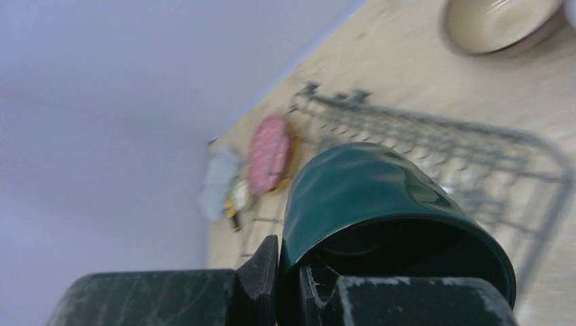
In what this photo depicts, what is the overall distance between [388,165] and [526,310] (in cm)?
10.5

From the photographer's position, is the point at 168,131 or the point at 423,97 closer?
the point at 423,97

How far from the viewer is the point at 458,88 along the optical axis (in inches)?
16.59

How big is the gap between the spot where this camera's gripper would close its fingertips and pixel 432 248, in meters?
0.074

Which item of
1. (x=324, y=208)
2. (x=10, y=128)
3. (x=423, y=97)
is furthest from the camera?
(x=10, y=128)

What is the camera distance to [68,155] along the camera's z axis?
81.6cm

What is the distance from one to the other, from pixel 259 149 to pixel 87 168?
0.507 meters

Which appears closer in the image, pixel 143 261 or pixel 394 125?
pixel 394 125

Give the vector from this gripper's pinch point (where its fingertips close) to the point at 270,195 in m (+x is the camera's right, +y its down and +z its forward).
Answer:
(-0.053, 0.037, 0.590)

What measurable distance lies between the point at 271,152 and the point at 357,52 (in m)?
0.294

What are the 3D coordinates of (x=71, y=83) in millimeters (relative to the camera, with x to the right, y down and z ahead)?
(-589, -222, 773)

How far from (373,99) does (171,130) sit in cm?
74.7

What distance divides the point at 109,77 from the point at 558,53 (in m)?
0.908

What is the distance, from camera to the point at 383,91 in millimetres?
525

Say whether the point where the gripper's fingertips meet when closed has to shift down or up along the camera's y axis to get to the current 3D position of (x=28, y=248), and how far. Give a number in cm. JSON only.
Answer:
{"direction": "down", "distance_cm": 15.9}

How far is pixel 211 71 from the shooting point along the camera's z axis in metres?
0.773

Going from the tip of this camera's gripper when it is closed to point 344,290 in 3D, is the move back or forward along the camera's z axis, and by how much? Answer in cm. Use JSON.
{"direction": "back", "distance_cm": 10.7}

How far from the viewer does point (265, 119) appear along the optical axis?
0.754 metres

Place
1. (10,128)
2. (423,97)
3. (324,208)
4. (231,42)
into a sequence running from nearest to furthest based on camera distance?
1. (324,208)
2. (423,97)
3. (231,42)
4. (10,128)

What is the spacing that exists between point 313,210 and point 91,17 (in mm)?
724

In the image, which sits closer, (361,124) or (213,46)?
(361,124)

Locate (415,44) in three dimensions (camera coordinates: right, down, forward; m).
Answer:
(0.205, -0.205, 0.491)

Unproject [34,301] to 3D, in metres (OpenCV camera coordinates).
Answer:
(-0.027, 0.014, 0.031)

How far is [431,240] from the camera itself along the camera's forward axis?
0.493 ft

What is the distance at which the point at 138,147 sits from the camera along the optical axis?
37.28 inches

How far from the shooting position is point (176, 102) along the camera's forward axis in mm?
884

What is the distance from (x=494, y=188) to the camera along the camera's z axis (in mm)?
363
